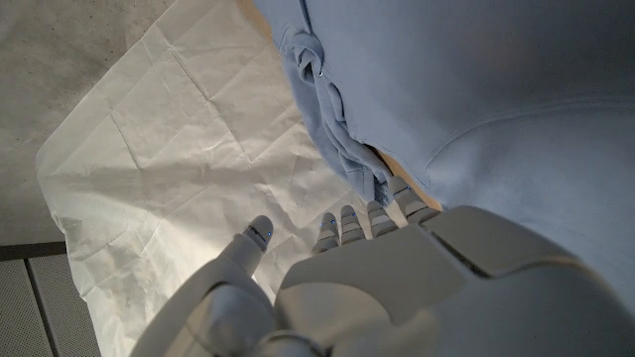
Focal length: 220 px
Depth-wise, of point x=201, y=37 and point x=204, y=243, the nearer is point x=204, y=243.
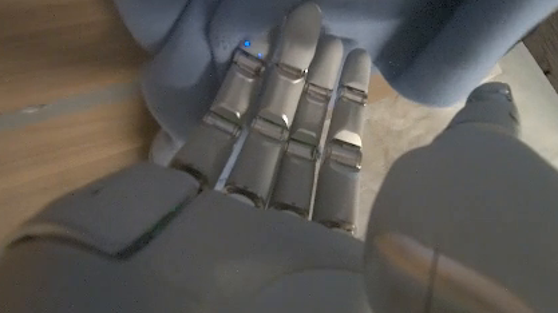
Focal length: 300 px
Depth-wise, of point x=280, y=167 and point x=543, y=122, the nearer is point x=280, y=167.
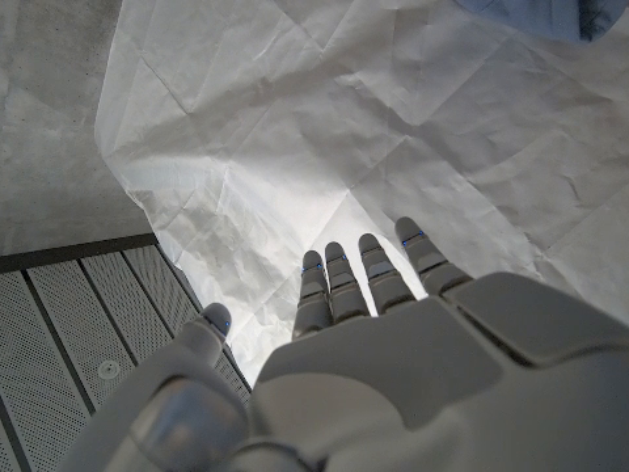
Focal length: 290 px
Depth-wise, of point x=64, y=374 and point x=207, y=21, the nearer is point x=207, y=21.
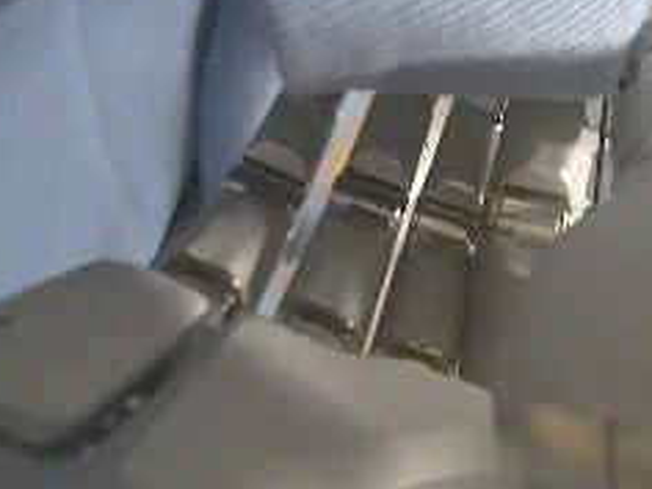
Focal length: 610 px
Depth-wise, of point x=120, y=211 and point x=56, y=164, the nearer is point x=56, y=164.
